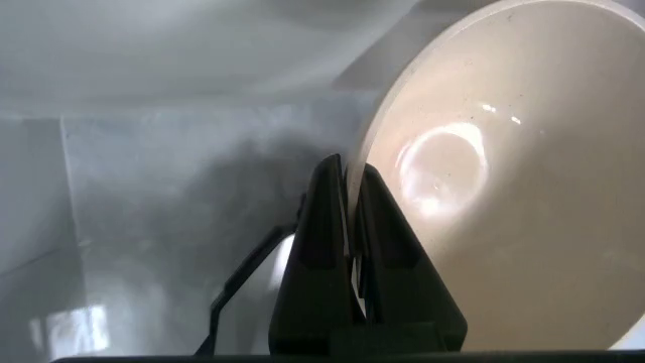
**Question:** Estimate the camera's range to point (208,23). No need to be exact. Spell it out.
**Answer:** twenty-one centimetres

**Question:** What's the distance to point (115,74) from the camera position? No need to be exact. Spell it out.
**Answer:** thirty centimetres

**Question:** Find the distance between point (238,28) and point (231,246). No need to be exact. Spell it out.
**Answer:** fifty-one centimetres

